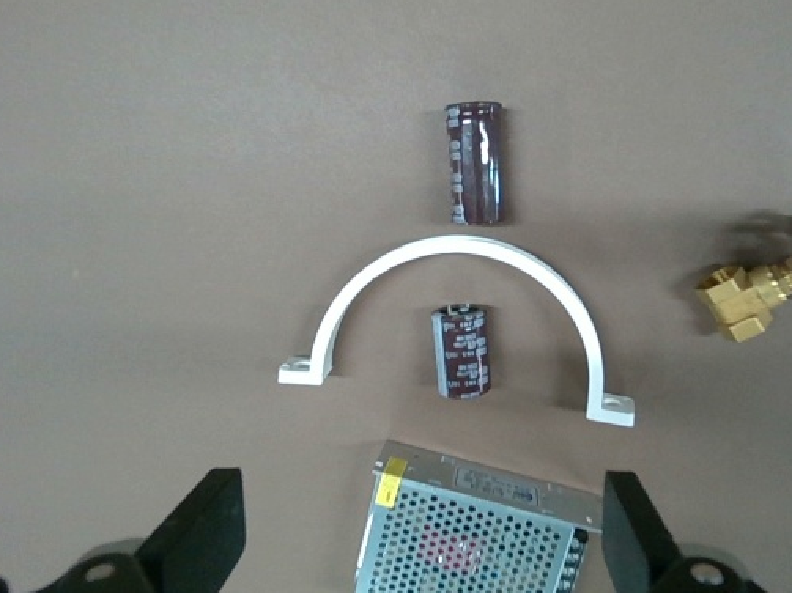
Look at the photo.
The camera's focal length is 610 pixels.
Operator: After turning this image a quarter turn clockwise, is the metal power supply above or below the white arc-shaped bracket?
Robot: below
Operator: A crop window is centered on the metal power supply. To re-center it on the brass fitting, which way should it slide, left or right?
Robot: right
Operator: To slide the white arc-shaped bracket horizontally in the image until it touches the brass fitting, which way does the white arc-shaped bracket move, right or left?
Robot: right
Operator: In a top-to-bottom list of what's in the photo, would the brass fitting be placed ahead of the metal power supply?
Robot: yes
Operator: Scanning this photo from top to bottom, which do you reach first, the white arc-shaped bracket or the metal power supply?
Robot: the white arc-shaped bracket
